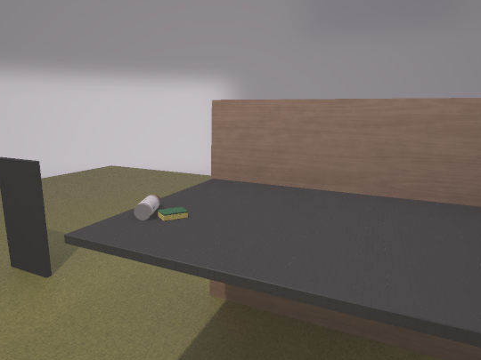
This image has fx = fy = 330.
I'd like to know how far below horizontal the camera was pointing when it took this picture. 11 degrees
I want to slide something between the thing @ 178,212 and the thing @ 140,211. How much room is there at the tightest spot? 1.3 centimetres
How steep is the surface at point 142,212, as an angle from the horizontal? 90 degrees
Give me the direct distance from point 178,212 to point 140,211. 13.2 centimetres
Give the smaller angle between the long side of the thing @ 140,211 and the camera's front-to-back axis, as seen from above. 0 degrees
